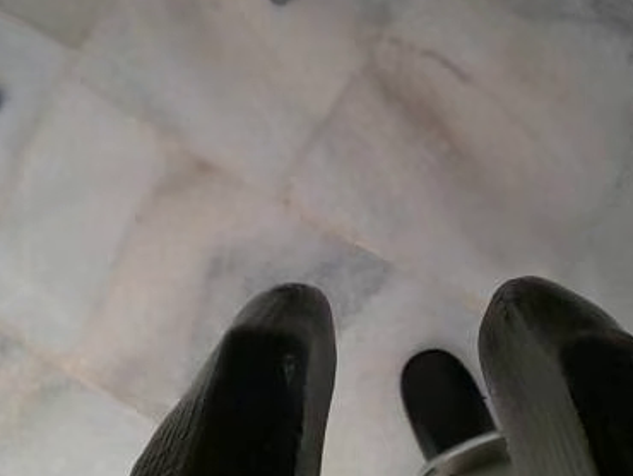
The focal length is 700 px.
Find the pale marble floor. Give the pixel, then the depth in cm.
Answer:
(493, 72), 70.4 cm

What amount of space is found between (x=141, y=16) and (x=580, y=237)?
52.1 centimetres

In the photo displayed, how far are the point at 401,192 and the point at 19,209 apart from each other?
1.325ft

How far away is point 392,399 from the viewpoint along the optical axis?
0.664 metres

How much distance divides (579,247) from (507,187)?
0.090m

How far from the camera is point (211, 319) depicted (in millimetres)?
704

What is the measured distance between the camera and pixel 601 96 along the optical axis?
684mm

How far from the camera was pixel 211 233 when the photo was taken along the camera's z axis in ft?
2.363

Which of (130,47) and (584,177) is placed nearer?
(584,177)

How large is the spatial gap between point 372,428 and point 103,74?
18.53 inches

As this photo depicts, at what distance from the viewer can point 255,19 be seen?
75.5 centimetres

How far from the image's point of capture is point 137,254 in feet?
2.392

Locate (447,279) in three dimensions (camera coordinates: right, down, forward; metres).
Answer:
(0.128, 0.042, 0.675)

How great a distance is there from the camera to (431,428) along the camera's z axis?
601 millimetres

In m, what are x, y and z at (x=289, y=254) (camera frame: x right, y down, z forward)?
(-0.026, 0.017, 0.703)

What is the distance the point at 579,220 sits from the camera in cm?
66.6
